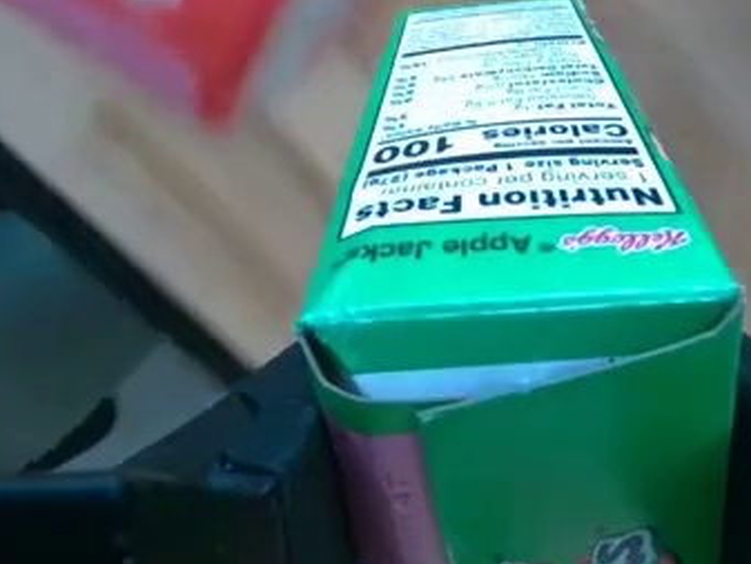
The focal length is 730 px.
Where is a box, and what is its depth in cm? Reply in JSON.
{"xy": [520, 319], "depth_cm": 6.5}
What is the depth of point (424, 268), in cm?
7.0
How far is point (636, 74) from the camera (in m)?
0.28
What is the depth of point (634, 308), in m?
0.07
